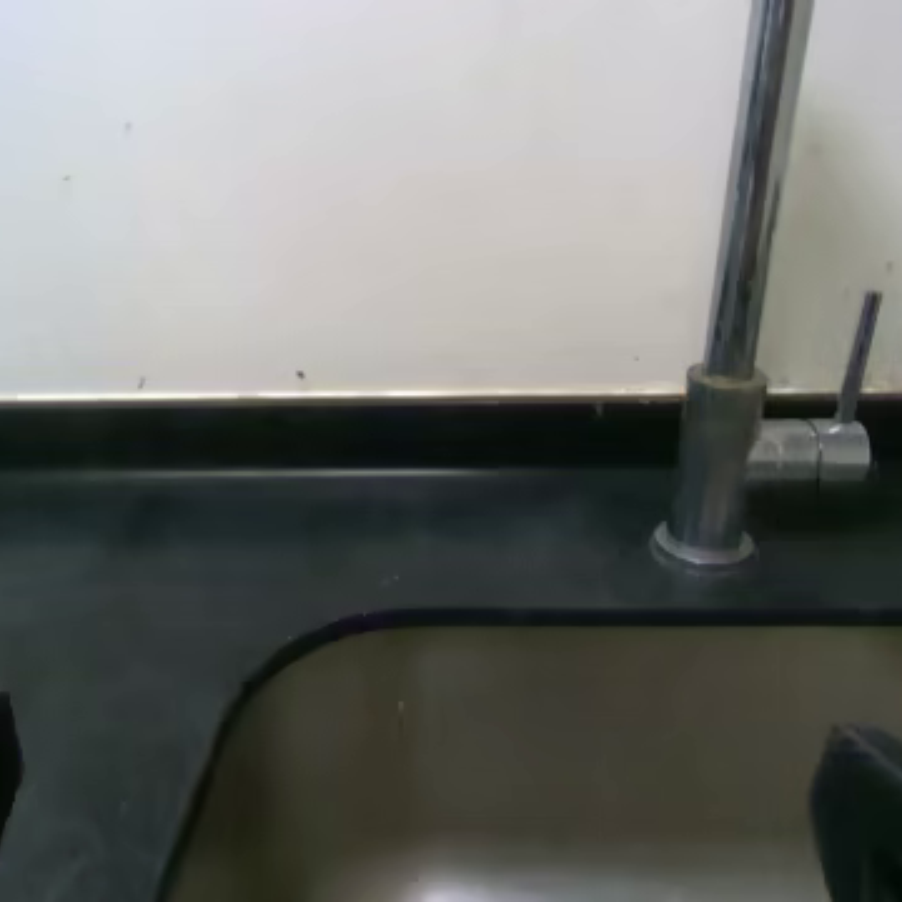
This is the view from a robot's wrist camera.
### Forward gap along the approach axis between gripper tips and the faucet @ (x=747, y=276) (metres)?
0.283

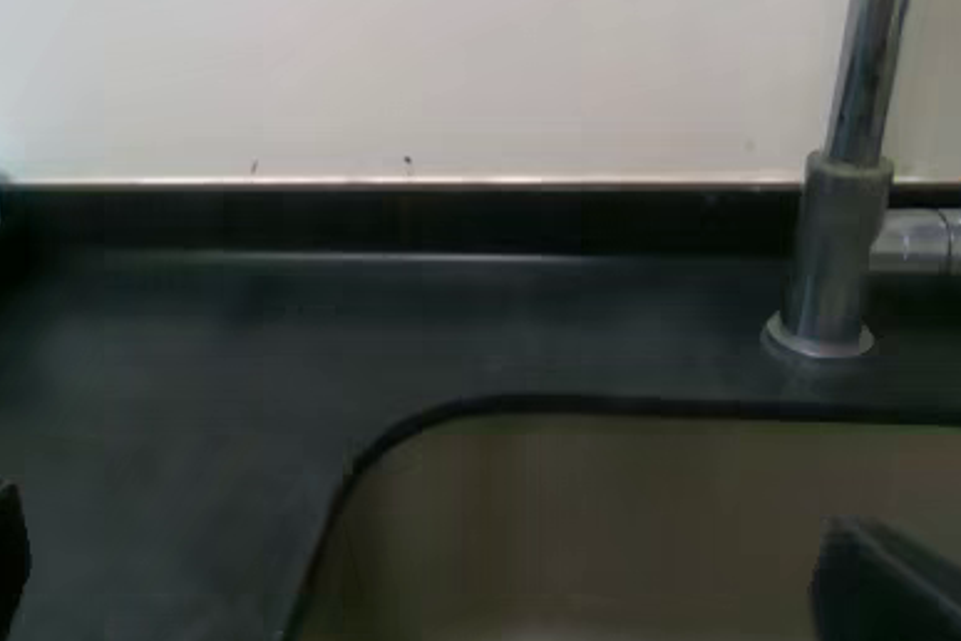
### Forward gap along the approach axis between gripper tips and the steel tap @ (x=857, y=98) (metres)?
0.270

